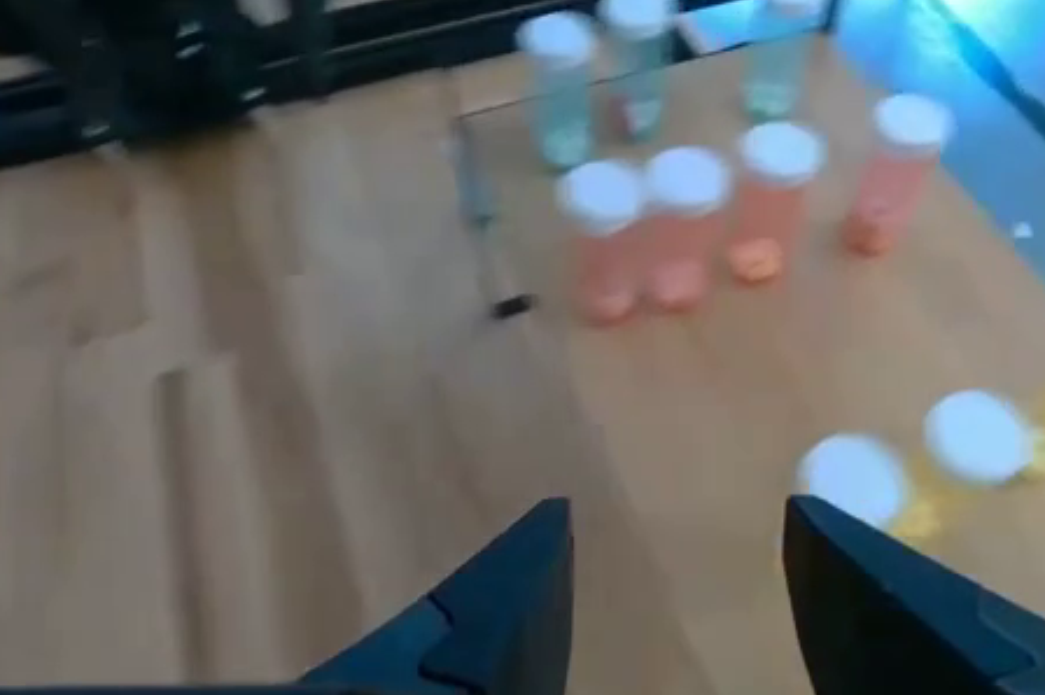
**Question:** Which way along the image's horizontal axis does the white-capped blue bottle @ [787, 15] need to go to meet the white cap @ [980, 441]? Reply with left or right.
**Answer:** right

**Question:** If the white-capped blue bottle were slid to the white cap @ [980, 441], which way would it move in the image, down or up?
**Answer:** down

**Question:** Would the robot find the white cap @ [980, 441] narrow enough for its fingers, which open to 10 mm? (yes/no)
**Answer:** no

